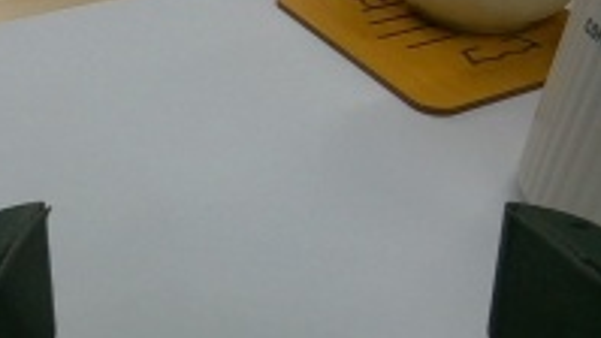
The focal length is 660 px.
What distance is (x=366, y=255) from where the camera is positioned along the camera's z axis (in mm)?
224

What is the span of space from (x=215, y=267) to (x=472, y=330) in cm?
8.1

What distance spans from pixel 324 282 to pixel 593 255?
0.432ft

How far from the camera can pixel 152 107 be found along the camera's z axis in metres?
0.284

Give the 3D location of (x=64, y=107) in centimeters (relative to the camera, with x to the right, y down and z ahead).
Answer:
(-10.4, -2.7, 27.8)

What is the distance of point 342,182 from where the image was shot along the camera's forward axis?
0.254 metres

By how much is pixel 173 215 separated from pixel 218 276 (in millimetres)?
34

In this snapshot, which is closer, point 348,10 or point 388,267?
point 388,267

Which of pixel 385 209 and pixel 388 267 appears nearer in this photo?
pixel 388 267

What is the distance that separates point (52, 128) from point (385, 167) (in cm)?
13.8

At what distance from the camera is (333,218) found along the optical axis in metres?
0.236

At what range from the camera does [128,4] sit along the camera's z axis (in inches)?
14.36

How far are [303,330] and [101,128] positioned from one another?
0.130 meters

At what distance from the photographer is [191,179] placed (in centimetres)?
24.6

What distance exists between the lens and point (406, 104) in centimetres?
30.2

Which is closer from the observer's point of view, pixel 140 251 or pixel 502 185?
pixel 140 251

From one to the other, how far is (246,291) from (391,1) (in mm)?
231

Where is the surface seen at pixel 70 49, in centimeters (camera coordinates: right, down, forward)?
(-11.6, -6.0, 31.9)

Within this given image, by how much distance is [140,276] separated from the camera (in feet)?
0.674

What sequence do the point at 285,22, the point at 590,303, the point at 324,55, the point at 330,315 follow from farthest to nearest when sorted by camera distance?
the point at 285,22
the point at 324,55
the point at 330,315
the point at 590,303

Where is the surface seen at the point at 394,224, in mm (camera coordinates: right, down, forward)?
(32, 20, 237)

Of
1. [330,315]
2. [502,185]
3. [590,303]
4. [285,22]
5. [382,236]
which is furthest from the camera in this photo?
[285,22]

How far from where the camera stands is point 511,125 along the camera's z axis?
296mm
